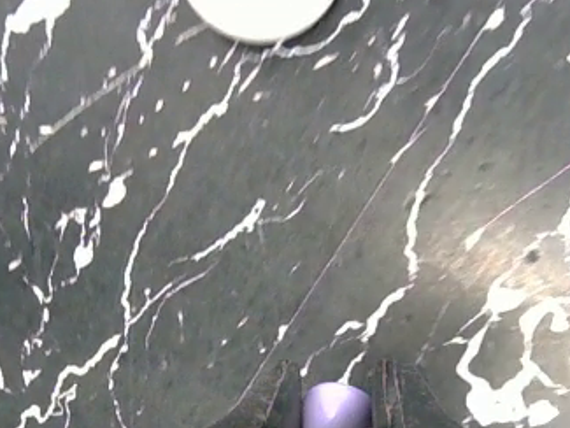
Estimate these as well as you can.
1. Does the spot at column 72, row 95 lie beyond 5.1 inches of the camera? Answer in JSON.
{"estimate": true}
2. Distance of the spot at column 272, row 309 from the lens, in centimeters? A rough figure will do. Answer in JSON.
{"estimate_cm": 21}
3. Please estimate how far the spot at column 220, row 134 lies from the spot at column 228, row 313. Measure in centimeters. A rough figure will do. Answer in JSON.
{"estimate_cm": 6}
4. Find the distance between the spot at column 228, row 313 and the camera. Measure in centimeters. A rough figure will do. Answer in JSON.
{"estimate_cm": 21}
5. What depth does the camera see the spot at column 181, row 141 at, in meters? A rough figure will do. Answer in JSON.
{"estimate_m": 0.23}
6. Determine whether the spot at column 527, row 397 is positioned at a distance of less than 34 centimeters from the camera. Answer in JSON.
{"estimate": true}
